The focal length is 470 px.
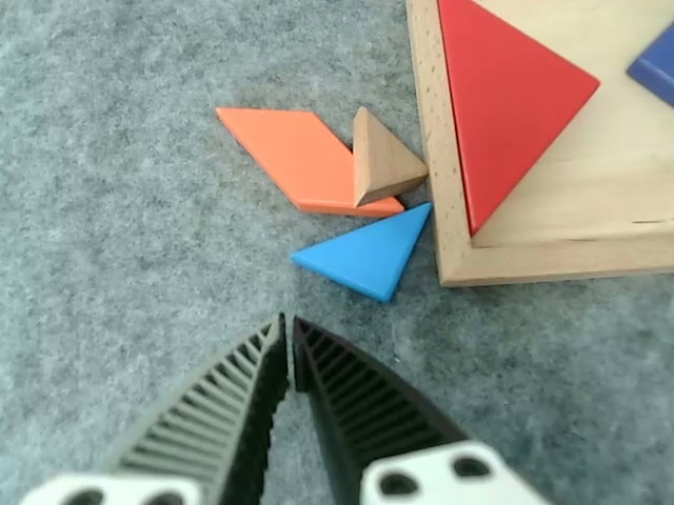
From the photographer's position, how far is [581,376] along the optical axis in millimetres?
142

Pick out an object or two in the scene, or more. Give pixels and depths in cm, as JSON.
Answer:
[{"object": "blue triangle", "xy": [368, 254], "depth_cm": 14.8}]

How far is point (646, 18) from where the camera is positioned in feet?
0.556

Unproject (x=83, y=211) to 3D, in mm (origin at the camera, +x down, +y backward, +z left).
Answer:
(-15, -171, 90)

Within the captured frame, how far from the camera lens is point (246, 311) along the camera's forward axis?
0.156m

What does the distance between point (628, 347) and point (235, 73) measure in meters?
0.162

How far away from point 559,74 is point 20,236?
0.192 meters

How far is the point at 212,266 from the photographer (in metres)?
0.161

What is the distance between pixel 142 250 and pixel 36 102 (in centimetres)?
7.8

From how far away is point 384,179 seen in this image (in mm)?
146

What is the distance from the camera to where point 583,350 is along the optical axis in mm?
144

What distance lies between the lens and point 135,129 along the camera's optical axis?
17.7 cm

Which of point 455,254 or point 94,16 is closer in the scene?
point 455,254

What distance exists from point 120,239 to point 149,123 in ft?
0.148

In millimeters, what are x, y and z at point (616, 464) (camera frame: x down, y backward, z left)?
(60, -135, -80)

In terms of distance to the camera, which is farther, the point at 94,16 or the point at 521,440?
the point at 94,16

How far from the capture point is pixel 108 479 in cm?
7.2

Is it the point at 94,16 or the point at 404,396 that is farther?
the point at 94,16
